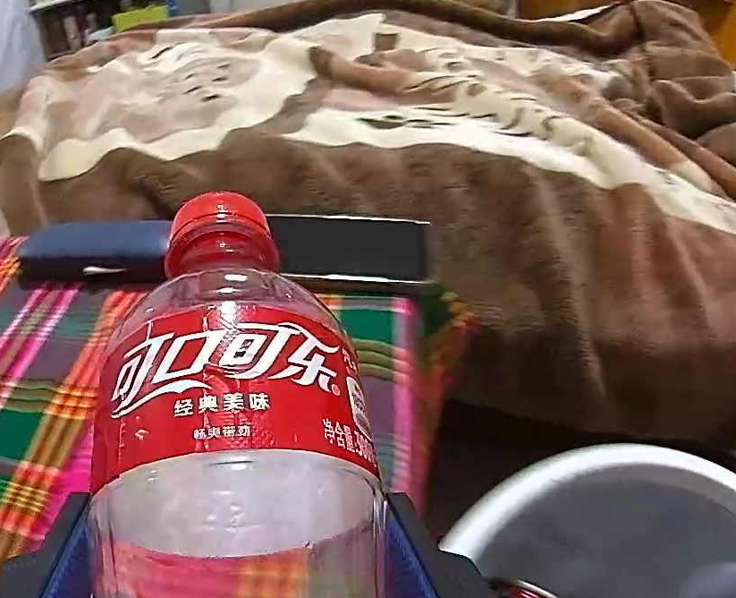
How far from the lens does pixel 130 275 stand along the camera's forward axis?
0.36 m

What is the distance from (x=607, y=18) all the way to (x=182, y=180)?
1322 millimetres

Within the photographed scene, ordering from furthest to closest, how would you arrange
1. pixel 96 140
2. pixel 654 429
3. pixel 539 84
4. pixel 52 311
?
pixel 539 84 → pixel 96 140 → pixel 654 429 → pixel 52 311

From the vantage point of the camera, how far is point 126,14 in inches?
78.25

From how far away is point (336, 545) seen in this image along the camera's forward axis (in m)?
0.09

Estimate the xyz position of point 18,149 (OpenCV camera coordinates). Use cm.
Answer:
(-44.6, -21.6, 60.6)

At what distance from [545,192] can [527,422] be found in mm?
243

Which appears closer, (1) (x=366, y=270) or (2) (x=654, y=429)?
(1) (x=366, y=270)

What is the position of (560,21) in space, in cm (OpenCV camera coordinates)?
(55.6, -74.3, 129.3)

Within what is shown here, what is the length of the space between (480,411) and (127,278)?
37.8 centimetres

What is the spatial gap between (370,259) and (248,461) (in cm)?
28.6

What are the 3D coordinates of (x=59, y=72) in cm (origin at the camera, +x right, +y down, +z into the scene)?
(-65.4, -53.9, 103.2)

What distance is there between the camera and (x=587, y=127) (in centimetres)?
65.1

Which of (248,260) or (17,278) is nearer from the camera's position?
(248,260)

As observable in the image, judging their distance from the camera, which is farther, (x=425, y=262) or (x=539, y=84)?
(x=539, y=84)

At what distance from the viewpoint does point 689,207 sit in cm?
59.1

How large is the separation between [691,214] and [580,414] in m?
0.28

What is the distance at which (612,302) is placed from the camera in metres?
0.54

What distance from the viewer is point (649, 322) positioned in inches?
20.90

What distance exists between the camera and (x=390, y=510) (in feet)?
0.35

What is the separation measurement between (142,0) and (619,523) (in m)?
2.56

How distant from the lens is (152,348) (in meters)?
0.10

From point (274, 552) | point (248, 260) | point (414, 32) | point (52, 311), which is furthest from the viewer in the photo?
point (414, 32)
